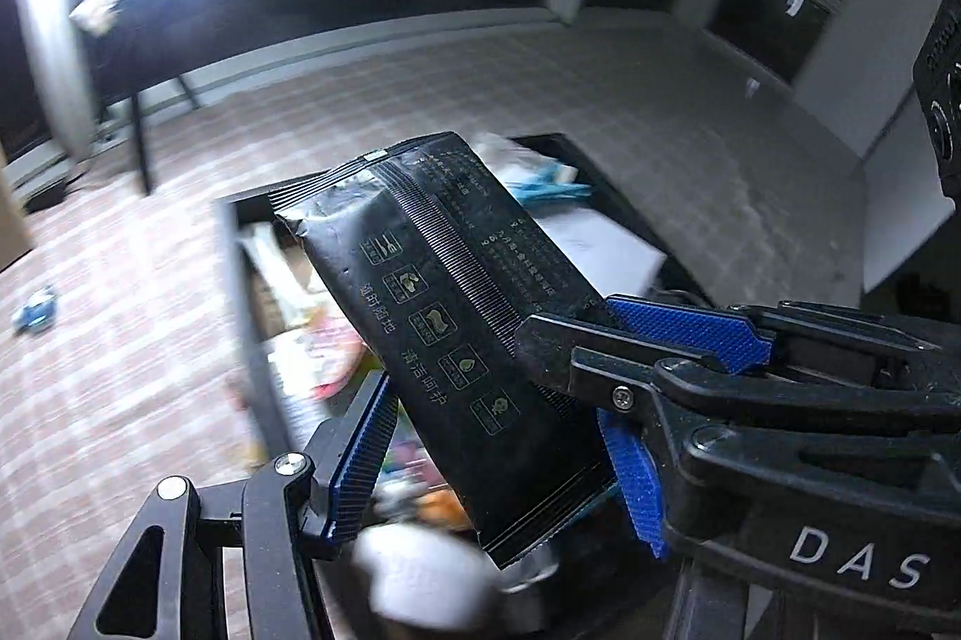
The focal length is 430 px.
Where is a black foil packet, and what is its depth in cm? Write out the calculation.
Location: (429, 255)
Edges: (392, 378), (574, 266)
Size in pixels = √((574 - 392)² + (378 - 266)²) = 214 px
Actual size ≈ 7.0 cm
Distance = focal length · actual size / size in pixels = 430 · 7.0 / 214 = 14.1 cm
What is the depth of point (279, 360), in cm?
22.2
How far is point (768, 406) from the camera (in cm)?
6.0
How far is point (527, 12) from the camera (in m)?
0.770
